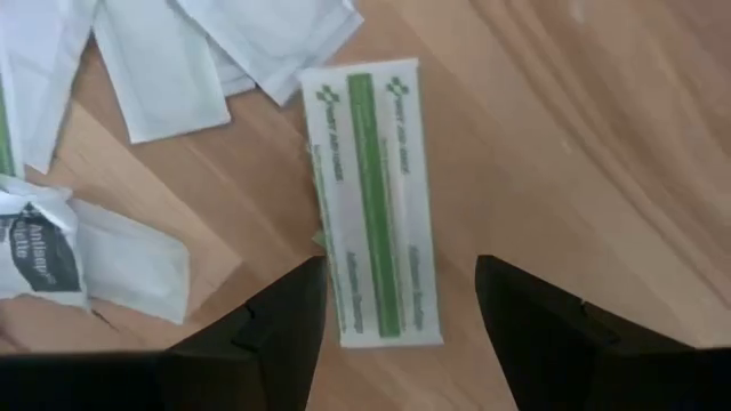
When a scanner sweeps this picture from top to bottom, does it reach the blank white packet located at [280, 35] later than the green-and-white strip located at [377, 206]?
no

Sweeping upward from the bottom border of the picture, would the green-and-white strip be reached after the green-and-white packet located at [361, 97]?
no

